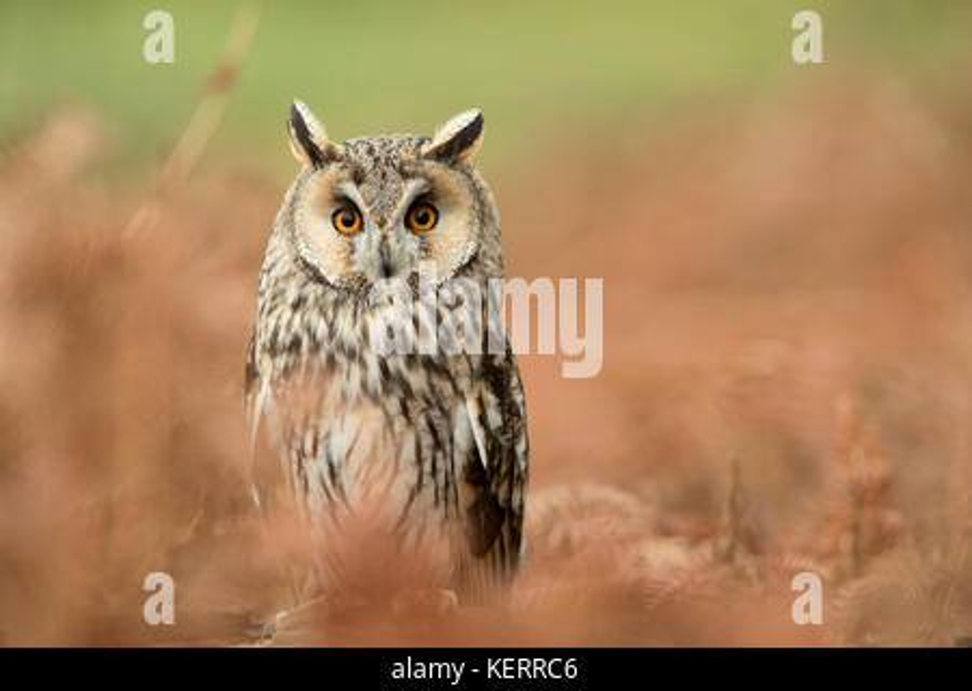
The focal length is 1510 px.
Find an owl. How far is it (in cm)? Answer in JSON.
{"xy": [372, 391], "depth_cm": 91.0}
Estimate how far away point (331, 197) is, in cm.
89.3
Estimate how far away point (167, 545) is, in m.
0.587
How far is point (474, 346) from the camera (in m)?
0.931
